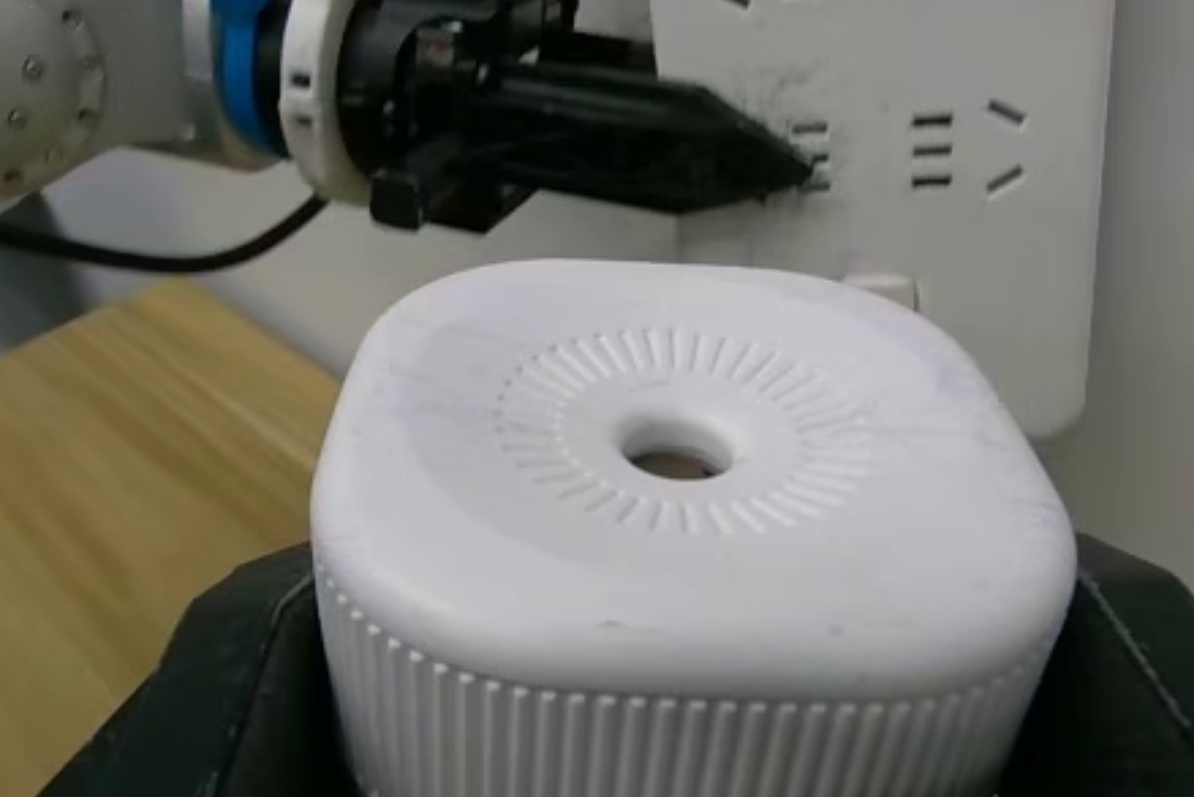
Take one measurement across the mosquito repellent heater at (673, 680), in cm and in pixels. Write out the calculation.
Physical size ≈ 4.9 cm
Endpoints: (330, 680), (1040, 680)
Size in the image = 1040 - 330 = 710 px
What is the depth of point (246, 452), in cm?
54.9
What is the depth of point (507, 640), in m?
0.06
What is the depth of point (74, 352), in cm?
62.8
